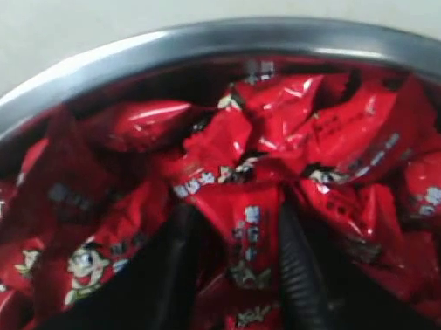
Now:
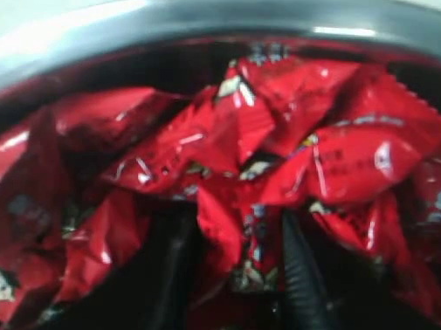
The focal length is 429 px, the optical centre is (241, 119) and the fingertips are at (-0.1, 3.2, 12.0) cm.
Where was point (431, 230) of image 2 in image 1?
[423, 221]
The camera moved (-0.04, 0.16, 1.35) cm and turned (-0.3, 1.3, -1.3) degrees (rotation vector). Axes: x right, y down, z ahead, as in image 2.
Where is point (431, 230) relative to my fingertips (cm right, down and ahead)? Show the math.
Same point in image 1: (423, 221)
Lens distortion: small
With the camera's turn undone = (423, 221) rotated by (0.3, -1.3, 1.3) degrees = (409, 222)
Shift in x = 409 - 431 = -22 px
Pixels from centre = 409 - 241 = 168 px
Depth = (focal length × move right - pixels from centre × move ahead) / shift = (429 × (-0.04) - 168 × 1.35) / (-22) = (-17.16 - 226.8) / (-22) = -243.96 / (-22) = 11.1 cm
Right of the camera = (x - centre x) × depth / focal length = (431 - 241) × 11.1 / 429 = 4.9 cm
Down from the camera = (y - centre y) × depth / focal length = (230 - 119) × 11.1 / 429 = 2.9 cm
Offset = (right, down, depth) - fingertips = (4.9, 2.9, 11.1) - (-0.1, 3.2, 12.0) = (5.0, -0.3, -0.9) cm
Is that point where the fingertips would close? maybe
